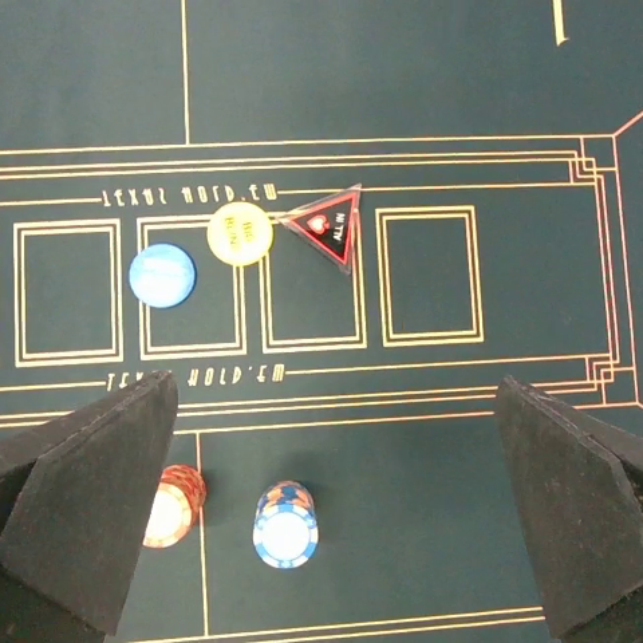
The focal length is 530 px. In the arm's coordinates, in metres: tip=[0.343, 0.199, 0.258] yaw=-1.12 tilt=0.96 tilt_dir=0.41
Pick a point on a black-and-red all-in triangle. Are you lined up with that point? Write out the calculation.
Black-and-red all-in triangle: pixel (326, 224)
Where the gripper would land, going straight down: (323, 373)
Offset right in the image ≈ 0.002 m
Offset up in the image ≈ 0.114 m
Image right, in the arm's axes = (cos(yaw), sin(yaw)) = (cos(-1.12), sin(-1.12)) = (0.436, -0.900)
Image up, in the arm's axes = (-sin(yaw), cos(yaw)) = (0.900, 0.436)
Move = offset right × image right + offset up × image up = 0.002 × (0.436, -0.900) + 0.114 × (0.900, 0.436) = (0.103, 0.048) m
Goal = tip + move = (0.343, 0.199) + (0.103, 0.048) = (0.446, 0.247) m
Length of the move = √(0.103² + 0.048²) = 0.114 m
Lined up (within 0.02 m)? 0.114 ≥ 0.02, so no
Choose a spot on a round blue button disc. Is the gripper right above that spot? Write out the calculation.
Round blue button disc: pixel (162, 273)
Where the gripper would land, going straight down: (323, 373)
Offset right in the image ≈ -0.121 m
Offset up in the image ≈ 0.074 m
Image right, in the arm's axes = (cos(yaw), sin(yaw)) = (cos(-1.12), sin(-1.12)) = (0.436, -0.900)
Image up, in the arm's axes = (-sin(yaw), cos(yaw)) = (0.900, 0.436)
Move = offset right × image right + offset up × image up = -0.121 × (0.436, -0.900) + 0.074 × (0.900, 0.436) = (0.014, 0.141) m
Goal = tip + move = (0.343, 0.199) + (0.014, 0.141) = (0.357, 0.340) m
Length of the move = √(0.014² + 0.141²) = 0.142 m
Lined up (within 0.02 m)? 0.142 ≥ 0.02, so no
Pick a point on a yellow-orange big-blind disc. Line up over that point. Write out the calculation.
Yellow-orange big-blind disc: pixel (239, 227)
Where the gripper would land, going straight down: (323, 373)
Offset right in the image ≈ -0.065 m
Offset up in the image ≈ 0.111 m
Image right, in the arm's axes = (cos(yaw), sin(yaw)) = (cos(-1.12), sin(-1.12)) = (0.436, -0.900)
Image up, in the arm's axes = (-sin(yaw), cos(yaw)) = (0.900, 0.436)
Move = offset right × image right + offset up × image up = -0.065 × (0.436, -0.900) + 0.111 × (0.900, 0.436) = (0.072, 0.107) m
Goal = tip + move = (0.343, 0.199) + (0.072, 0.107) = (0.415, 0.306) m
Length of the move = √(0.072² + 0.107²) = 0.129 m
Lined up before moving (within 0.02 m)? 0.129 ≥ 0.02, so no
